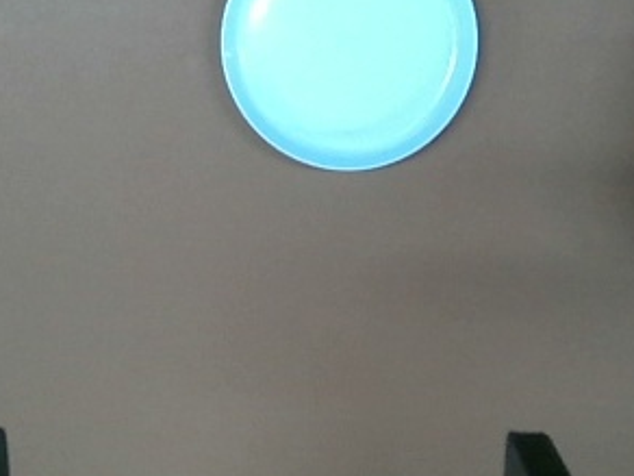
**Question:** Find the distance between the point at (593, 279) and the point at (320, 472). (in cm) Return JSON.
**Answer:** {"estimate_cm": 26.5}

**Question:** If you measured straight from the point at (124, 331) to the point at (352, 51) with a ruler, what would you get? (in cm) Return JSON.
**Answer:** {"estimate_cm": 28.2}

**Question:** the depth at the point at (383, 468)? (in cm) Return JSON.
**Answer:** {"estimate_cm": 69.3}

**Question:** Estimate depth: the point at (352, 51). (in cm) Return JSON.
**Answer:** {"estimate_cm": 61.4}

